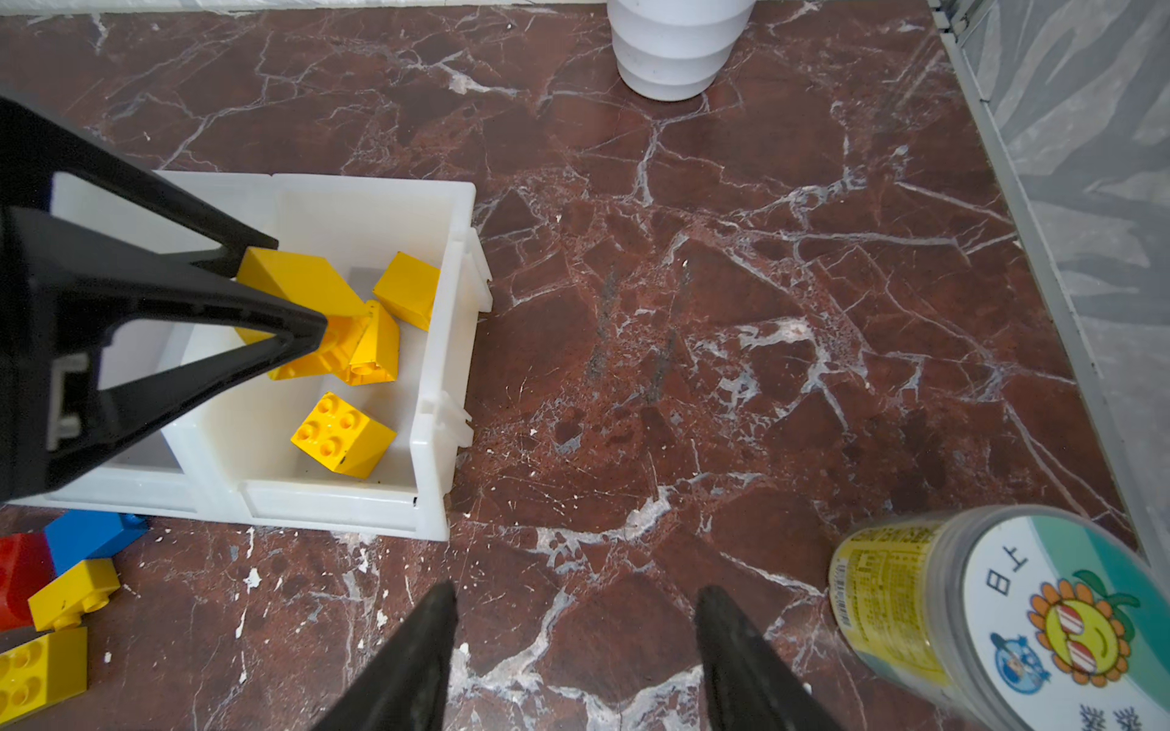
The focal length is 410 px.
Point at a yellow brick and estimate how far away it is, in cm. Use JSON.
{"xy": [339, 435], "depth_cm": 22.8}
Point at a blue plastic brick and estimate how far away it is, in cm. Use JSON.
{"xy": [87, 534], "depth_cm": 24.1}
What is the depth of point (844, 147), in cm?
33.7
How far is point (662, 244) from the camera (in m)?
0.313
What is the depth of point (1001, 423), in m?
0.262
